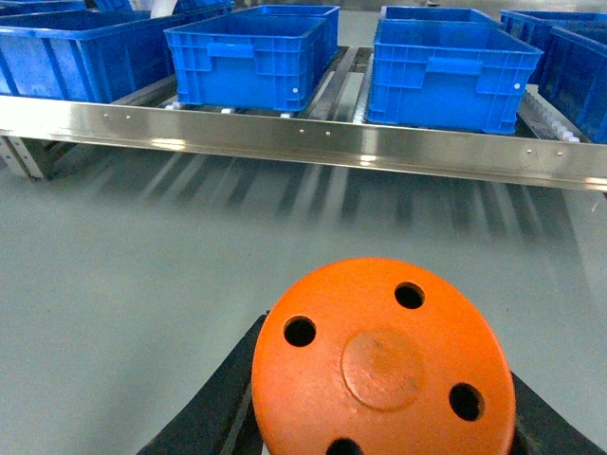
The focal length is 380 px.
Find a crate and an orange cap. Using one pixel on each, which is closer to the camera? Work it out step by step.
Crate: at (443, 75), depth: about 75.0 cm
Orange cap: at (377, 362), depth: about 6.7 cm
Depths: 6.7 < 75.0
Closer: orange cap
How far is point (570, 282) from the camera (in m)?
0.950
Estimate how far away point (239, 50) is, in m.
0.812
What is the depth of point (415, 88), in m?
0.775
